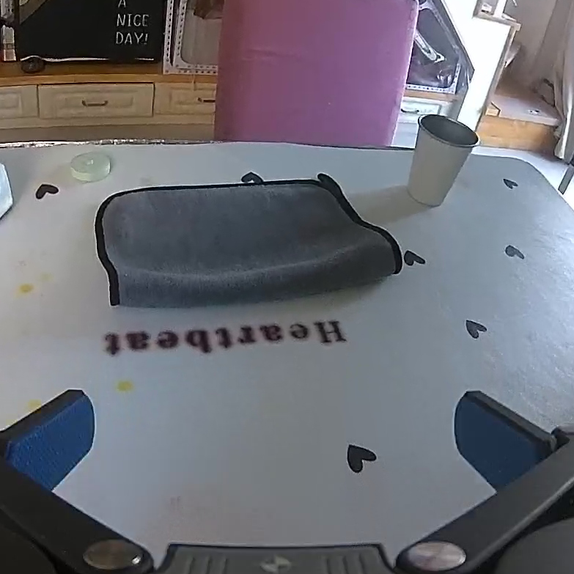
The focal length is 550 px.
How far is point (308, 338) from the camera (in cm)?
49.8
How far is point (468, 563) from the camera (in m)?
0.06
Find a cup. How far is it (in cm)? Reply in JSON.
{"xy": [444, 144], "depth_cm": 63.9}
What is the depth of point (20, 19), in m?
1.84
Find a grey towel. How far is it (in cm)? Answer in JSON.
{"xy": [171, 247], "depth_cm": 54.4}
